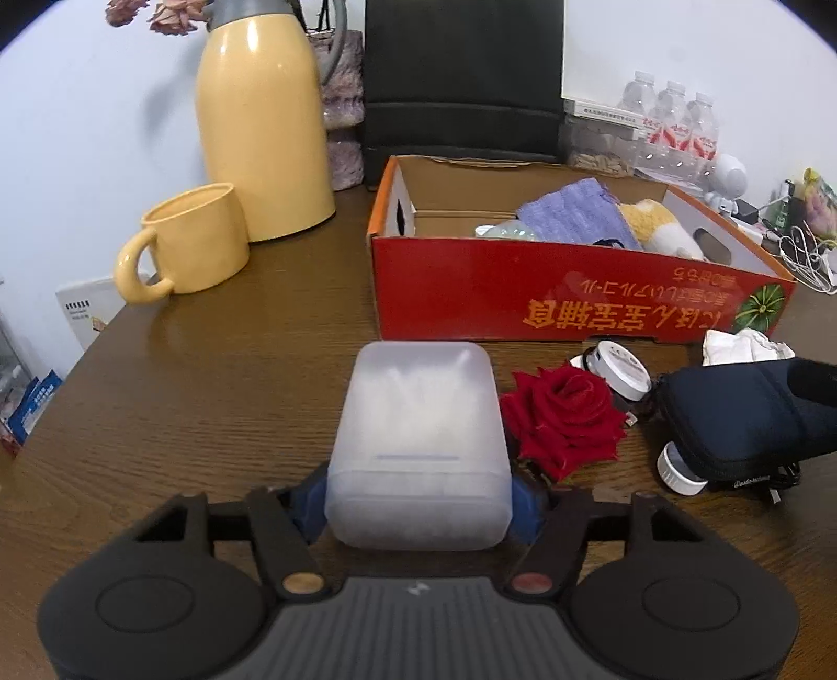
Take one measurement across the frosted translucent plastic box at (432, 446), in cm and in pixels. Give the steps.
Real size ≈ 5.6 cm
Opposite edges: (333, 446), (506, 446)
Size in the image = 506 - 333 = 173 px
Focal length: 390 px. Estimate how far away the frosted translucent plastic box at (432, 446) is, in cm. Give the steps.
Depth = focal length · real size / size in the image = 390 · 5.6 / 173 = 12.6 cm
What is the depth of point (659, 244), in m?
0.289
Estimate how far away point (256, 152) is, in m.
0.309
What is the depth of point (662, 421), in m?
0.191
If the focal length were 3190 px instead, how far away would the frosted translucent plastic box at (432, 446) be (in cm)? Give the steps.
Depth = focal length · real size / size in the image = 3190 · 5.6 / 173 = 103.3 cm
